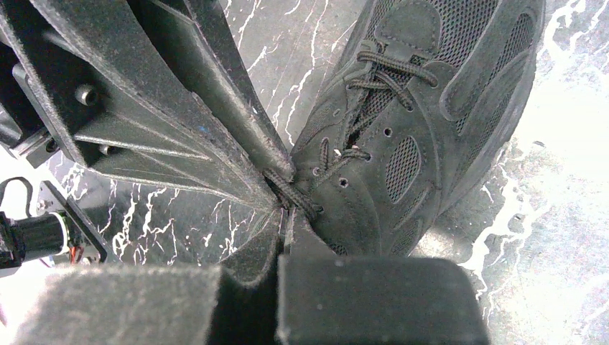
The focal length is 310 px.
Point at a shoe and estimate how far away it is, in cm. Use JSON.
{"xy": [424, 95], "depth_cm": 13.9}
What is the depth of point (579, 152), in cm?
16.8
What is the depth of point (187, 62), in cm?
10.9
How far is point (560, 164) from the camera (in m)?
0.172
